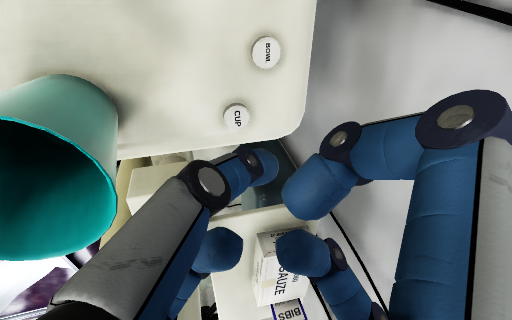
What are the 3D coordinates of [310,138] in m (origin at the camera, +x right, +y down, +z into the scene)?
(0.120, -0.047, 0.584)

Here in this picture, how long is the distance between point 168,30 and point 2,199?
0.378ft

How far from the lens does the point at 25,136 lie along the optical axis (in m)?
0.147

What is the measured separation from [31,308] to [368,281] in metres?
0.886

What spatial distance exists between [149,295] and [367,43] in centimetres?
39.5

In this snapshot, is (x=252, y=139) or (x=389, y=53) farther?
(x=389, y=53)

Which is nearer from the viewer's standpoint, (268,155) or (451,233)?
(451,233)

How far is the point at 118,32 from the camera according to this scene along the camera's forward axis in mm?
139

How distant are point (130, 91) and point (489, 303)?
0.171 metres

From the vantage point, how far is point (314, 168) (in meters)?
0.088

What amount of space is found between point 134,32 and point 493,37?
26.2cm

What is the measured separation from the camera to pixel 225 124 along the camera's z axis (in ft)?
0.585

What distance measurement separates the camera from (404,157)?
0.068 metres

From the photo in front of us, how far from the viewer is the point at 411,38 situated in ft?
0.937

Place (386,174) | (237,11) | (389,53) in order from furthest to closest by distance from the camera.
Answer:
(389,53), (237,11), (386,174)

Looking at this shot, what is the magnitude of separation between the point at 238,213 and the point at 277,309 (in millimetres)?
197

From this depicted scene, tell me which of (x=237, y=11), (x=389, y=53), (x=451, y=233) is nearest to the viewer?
(x=451, y=233)

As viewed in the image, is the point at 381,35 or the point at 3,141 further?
the point at 381,35

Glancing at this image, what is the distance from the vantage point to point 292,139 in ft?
2.292

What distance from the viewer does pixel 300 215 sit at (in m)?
0.090

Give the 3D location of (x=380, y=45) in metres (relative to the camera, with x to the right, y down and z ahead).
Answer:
(0.156, -0.143, 0.333)

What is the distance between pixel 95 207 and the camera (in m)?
0.130

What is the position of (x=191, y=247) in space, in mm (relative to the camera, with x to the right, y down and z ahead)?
(-15, 21, 64)
